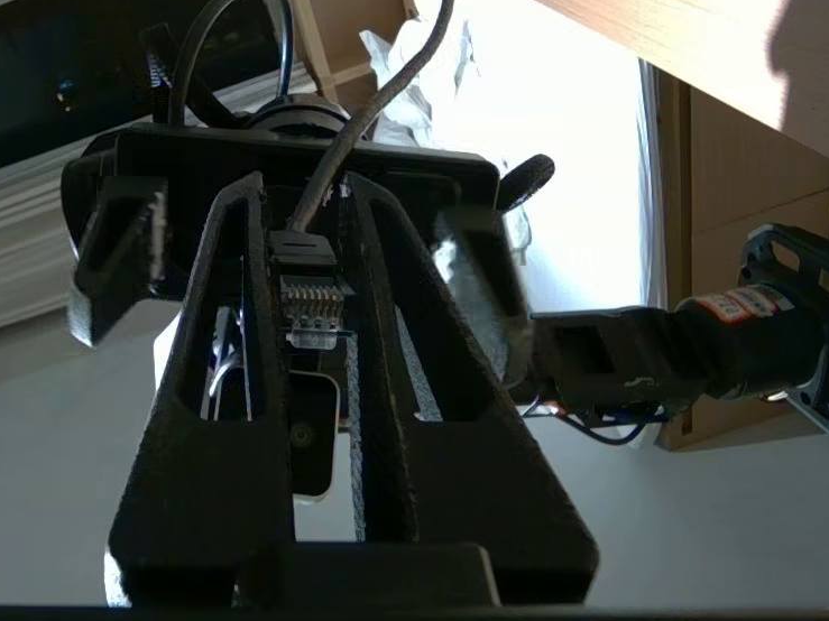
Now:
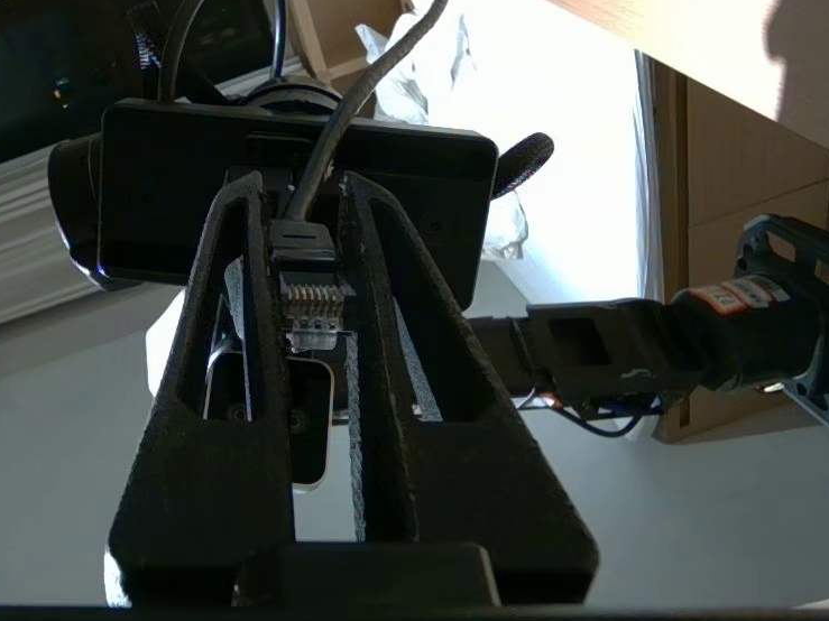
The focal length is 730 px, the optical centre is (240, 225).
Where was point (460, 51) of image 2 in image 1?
[464, 57]
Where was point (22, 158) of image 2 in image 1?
[26, 162]
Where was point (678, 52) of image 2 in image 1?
[683, 62]
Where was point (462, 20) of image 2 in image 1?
[466, 27]
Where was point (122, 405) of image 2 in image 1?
[124, 408]
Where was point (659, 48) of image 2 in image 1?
[663, 59]
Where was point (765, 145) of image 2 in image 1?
[769, 152]
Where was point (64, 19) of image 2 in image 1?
[69, 23]
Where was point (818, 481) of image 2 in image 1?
[821, 490]
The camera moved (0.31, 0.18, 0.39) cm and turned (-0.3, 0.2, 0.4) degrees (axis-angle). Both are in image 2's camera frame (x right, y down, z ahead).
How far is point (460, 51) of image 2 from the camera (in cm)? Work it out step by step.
In image 1: (464, 57)
Lens distortion: small
With the camera's turn undone = (464, 57) rotated by (0.3, -0.2, -0.4) degrees = (460, 52)
Shift in y = 52 - 51 = 1 px, too small to triangulate
Depth by eye ≈ 232.1 cm
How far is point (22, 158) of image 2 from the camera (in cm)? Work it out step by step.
In image 1: (26, 162)
Lens distortion: small
With the camera's turn undone = (26, 162) rotated by (0.3, -0.2, -0.4) degrees = (23, 160)
Shift in y = 160 - 158 = 2 px, too small to triangulate
Depth by eye ≈ 273.5 cm
